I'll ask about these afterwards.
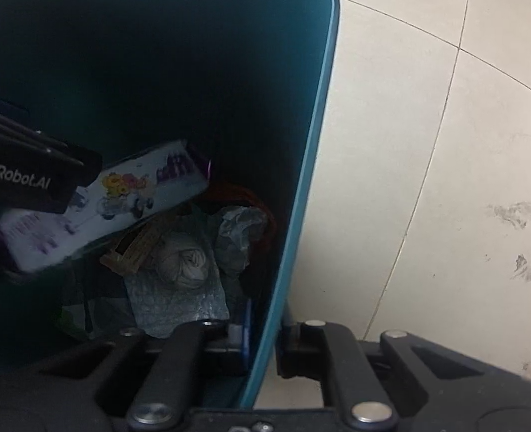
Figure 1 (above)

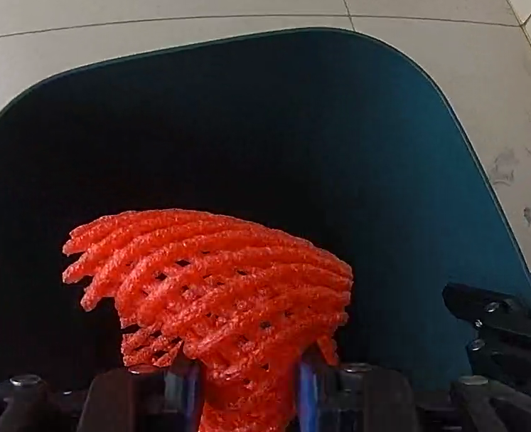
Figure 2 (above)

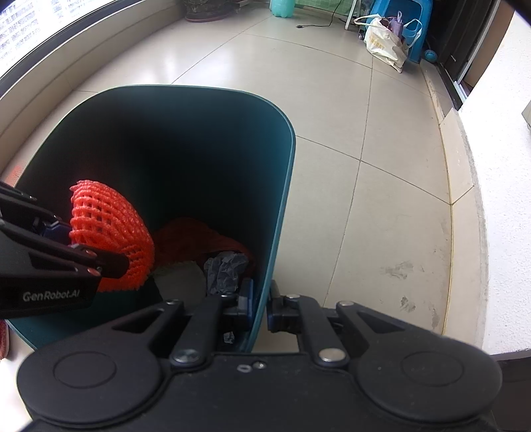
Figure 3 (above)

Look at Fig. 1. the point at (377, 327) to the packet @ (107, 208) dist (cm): 26.8
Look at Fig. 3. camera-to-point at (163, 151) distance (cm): 23.2
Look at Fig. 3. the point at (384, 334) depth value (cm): 6.1
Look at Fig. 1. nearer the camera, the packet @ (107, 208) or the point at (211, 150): packet @ (107, 208)
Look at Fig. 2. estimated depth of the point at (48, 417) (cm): 8.6
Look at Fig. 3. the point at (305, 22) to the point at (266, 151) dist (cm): 126.9
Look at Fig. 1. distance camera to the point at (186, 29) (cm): 16.6
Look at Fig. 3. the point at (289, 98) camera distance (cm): 59.4
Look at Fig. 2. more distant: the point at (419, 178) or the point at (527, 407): point at (419, 178)
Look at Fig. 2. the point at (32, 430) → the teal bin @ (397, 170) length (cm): 24.1
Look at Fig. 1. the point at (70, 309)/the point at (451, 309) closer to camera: point at (70, 309)
